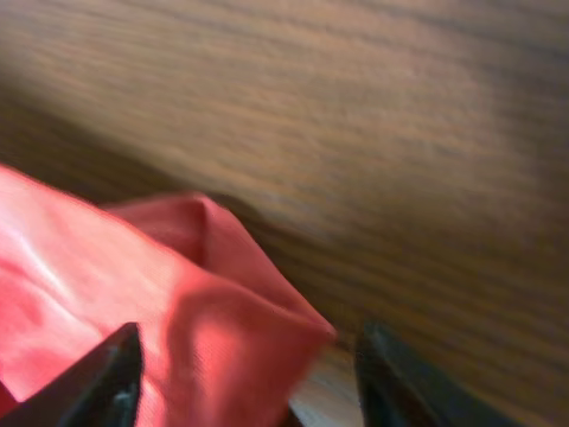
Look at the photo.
- the ribbed coral cloth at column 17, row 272 distance (gripper tips): 10.8cm
